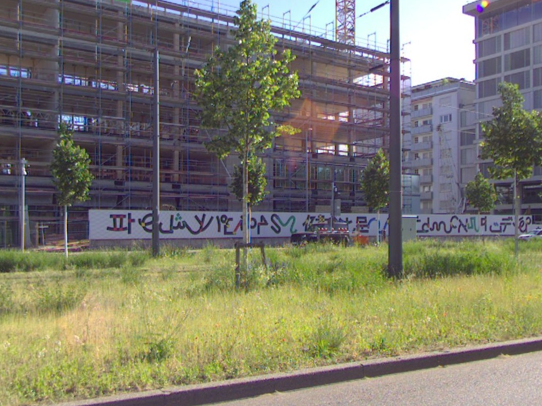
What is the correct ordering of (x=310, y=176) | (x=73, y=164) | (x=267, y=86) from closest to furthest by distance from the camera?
(x=267, y=86) < (x=73, y=164) < (x=310, y=176)

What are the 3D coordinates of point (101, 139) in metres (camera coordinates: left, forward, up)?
(14.48, 46.80, 5.23)

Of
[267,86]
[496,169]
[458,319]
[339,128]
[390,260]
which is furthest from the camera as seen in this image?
[339,128]

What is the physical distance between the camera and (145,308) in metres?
7.98

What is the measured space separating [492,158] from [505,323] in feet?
41.8

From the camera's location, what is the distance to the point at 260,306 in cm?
862

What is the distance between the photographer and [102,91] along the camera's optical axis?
152 feet

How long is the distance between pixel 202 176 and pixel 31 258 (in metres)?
37.9

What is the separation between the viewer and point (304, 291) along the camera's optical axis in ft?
32.5

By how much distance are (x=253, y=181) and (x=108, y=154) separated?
96.5ft

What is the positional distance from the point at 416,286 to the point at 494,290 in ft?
4.15

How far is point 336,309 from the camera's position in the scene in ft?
24.7

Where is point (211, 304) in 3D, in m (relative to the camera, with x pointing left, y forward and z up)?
(0.95, 8.66, -1.51)

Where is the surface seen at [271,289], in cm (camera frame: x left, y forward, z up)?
(1, 946, -140)

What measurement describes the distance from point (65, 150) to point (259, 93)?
15602 millimetres

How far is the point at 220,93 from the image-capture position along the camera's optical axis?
38.9 feet

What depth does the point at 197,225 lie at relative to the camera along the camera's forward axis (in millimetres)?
43576

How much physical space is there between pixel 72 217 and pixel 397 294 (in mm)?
46065

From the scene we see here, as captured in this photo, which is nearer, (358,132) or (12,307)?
(12,307)

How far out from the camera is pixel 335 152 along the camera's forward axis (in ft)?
203

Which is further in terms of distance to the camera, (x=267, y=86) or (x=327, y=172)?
(x=327, y=172)

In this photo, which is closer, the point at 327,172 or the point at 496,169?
the point at 496,169

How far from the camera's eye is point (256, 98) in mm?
11333
